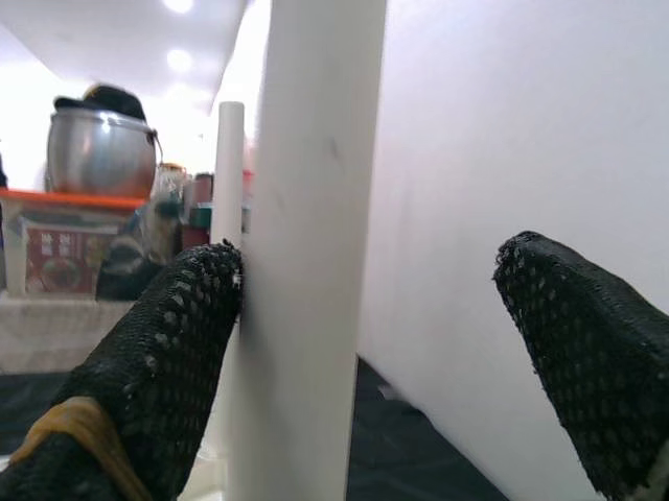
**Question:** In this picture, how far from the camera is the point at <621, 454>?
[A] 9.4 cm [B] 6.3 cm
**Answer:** B

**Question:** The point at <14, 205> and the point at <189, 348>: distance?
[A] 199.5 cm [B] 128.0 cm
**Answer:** B

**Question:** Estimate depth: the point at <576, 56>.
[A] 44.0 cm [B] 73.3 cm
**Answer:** A

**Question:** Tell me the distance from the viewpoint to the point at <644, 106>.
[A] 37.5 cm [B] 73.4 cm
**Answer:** A

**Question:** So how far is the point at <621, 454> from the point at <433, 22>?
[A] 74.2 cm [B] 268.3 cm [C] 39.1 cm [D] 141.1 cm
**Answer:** A

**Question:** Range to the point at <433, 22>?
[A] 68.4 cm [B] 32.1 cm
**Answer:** A

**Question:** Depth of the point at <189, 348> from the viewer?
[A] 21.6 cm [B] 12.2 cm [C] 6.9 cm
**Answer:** C

